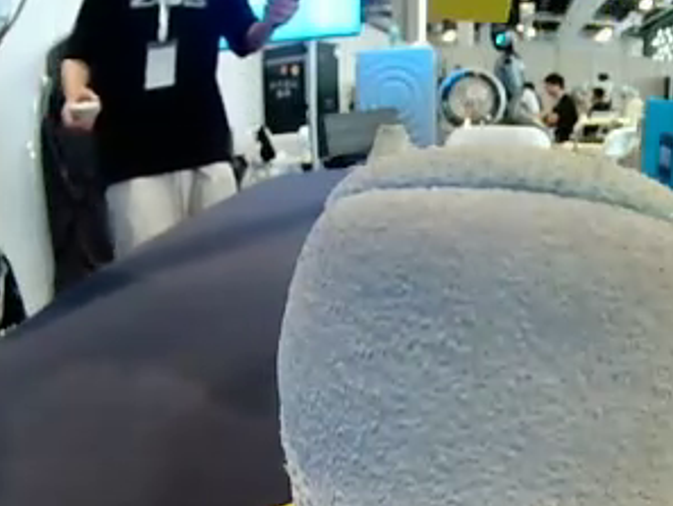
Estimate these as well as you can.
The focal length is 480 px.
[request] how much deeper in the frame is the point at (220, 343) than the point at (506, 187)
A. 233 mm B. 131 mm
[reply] A
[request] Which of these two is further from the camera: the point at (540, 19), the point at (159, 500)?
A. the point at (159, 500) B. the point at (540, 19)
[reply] B
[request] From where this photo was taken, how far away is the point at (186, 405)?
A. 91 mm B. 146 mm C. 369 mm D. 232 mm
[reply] D
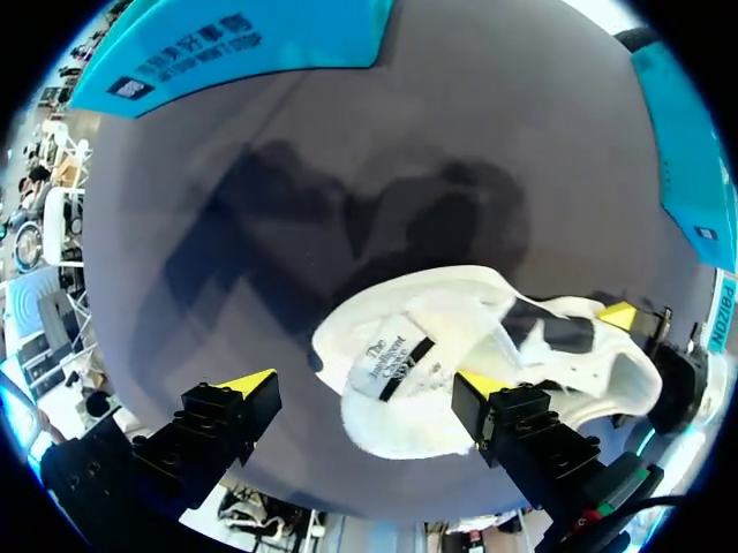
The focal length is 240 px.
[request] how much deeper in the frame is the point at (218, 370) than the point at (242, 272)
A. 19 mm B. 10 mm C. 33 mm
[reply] C
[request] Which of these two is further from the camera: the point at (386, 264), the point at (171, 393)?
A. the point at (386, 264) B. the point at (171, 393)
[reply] B
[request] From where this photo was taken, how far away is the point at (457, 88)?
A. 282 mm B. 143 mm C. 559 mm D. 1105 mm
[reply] B
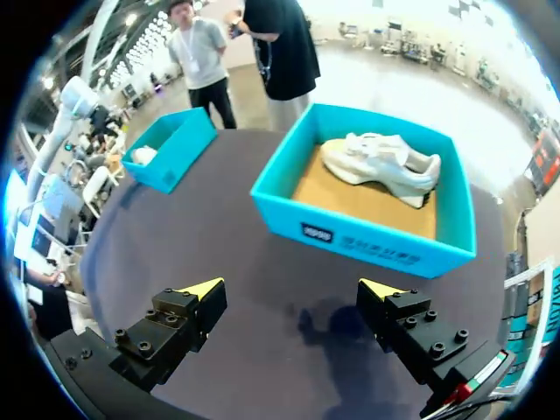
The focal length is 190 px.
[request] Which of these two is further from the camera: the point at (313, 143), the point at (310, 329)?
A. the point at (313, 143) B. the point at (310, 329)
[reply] A
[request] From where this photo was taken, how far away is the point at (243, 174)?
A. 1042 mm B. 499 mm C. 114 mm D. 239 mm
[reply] B
